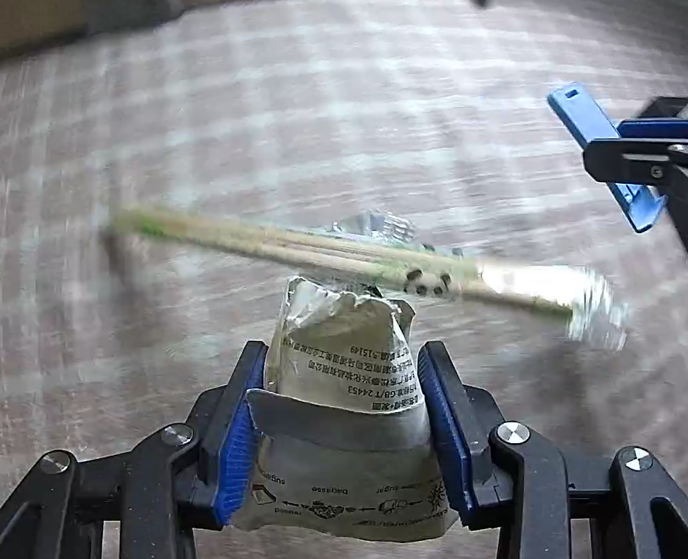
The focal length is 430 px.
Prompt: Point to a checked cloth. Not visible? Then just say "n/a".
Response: [284, 104]

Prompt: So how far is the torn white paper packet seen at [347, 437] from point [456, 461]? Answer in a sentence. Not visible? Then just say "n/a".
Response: The Euclidean distance from the torn white paper packet seen at [347, 437] to point [456, 461] measures 2.6 cm.

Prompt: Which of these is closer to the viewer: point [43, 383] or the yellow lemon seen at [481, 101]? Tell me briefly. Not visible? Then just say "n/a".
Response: n/a

